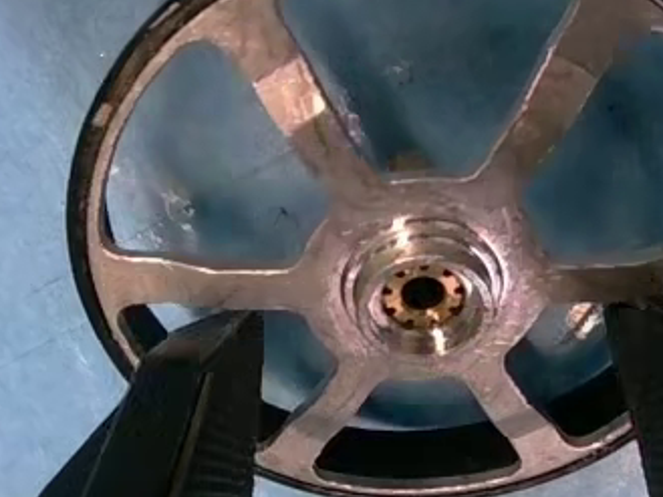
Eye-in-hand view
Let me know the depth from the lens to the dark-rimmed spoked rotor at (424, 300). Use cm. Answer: The camera is 9.9 cm from the dark-rimmed spoked rotor at (424, 300).
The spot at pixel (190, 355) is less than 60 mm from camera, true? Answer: no
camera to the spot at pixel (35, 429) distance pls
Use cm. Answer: 14.0 cm, roughly.
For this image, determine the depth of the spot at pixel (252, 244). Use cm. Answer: About 12.6 cm from the camera.
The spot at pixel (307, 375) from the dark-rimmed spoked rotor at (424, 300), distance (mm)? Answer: That's roughly 42 mm.
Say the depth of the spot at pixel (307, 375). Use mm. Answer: About 135 mm from the camera.
